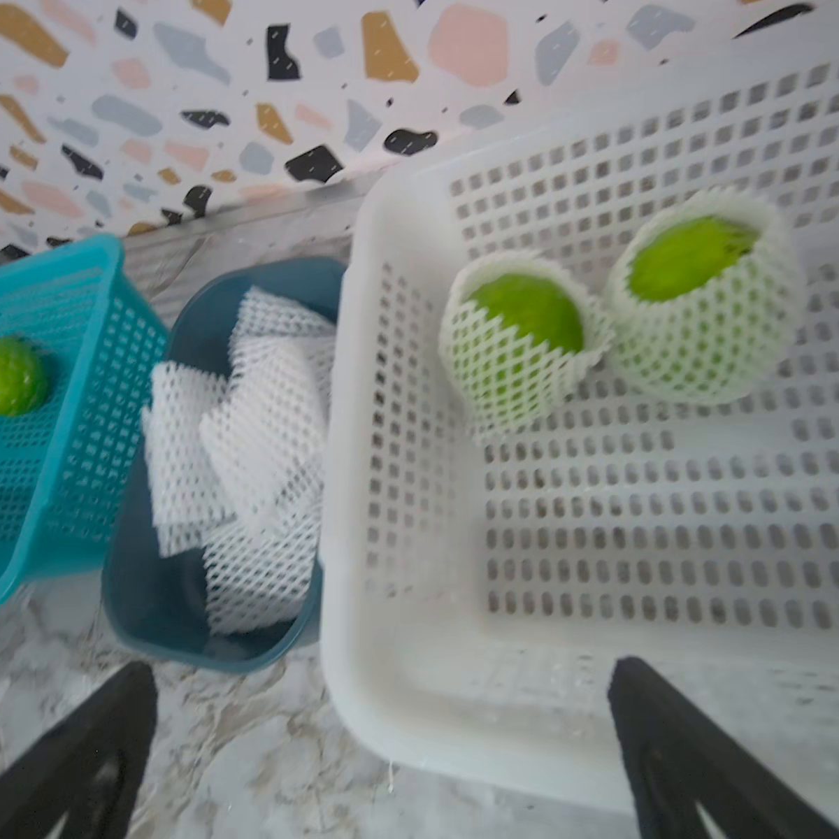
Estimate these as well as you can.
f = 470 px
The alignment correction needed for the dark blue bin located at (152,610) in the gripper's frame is 15.2 cm to the left and 15.2 cm down.
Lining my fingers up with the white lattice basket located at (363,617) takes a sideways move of 1.0 cm to the left.
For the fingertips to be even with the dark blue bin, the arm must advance 15.6 cm.
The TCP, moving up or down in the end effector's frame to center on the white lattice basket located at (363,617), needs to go 6.5 cm down.
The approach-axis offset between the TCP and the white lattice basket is 7.4 cm.
